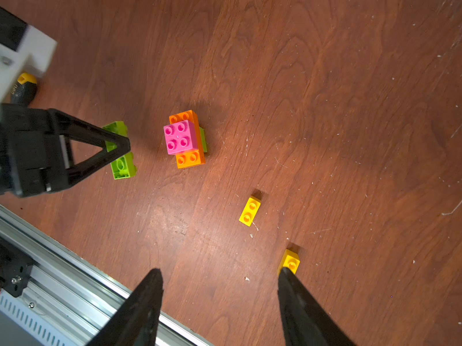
Which way along the image's horizontal axis does the yellow brick seen at 252,206 need to go to meet the pink block seen at 179,132? Reply with left or right.
left
Relative to the photo, should the yellow brick seen at 252,206 be pushed down or up so it arrives at the pink block seen at 179,132?
up
